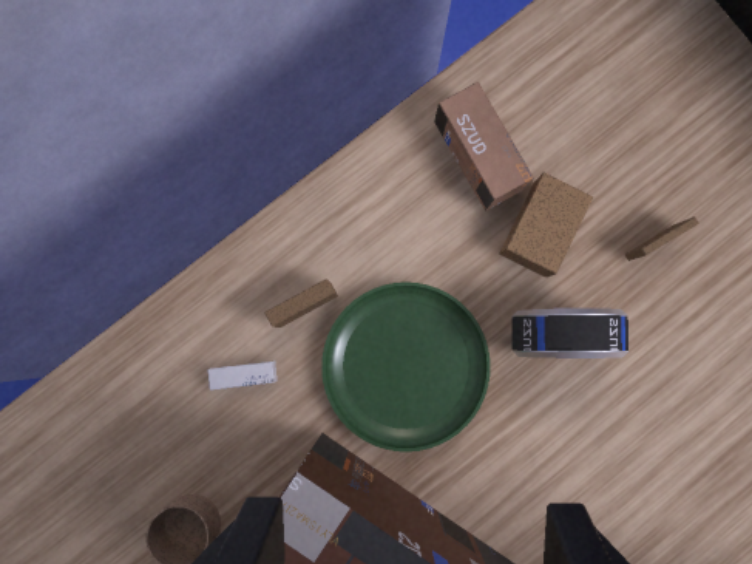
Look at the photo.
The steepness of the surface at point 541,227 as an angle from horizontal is 0 deg.
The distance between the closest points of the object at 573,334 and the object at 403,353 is 2 cm.
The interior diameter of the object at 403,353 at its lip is 13 cm.
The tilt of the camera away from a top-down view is 5 deg.
